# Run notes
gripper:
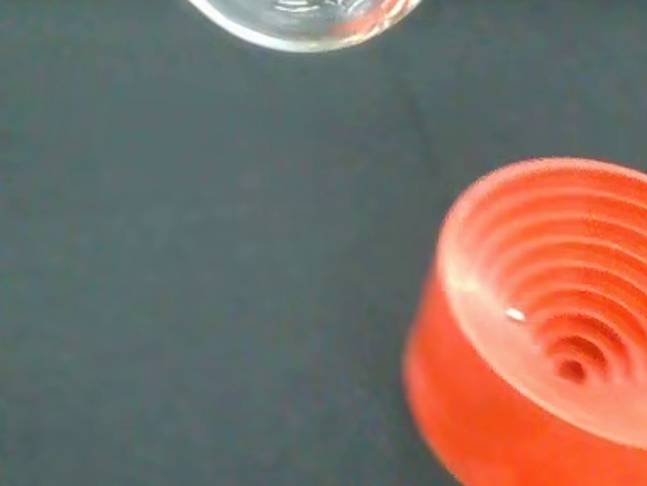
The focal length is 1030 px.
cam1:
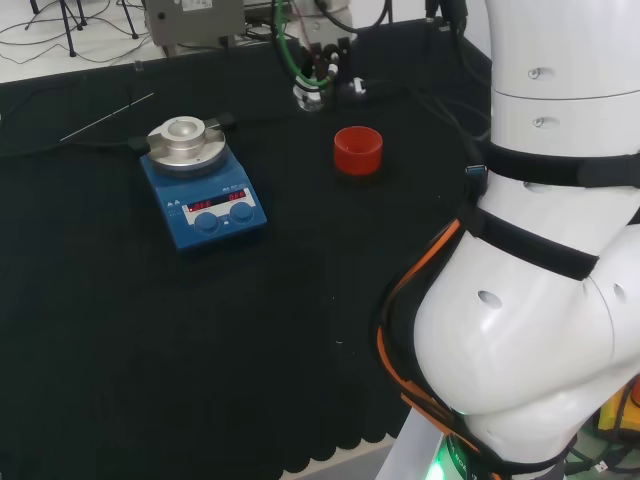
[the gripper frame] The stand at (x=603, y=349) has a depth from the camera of 30.8 cm.
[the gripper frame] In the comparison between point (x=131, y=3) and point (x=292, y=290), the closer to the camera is point (x=292, y=290).
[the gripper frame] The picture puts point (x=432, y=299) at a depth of 27.8 cm.
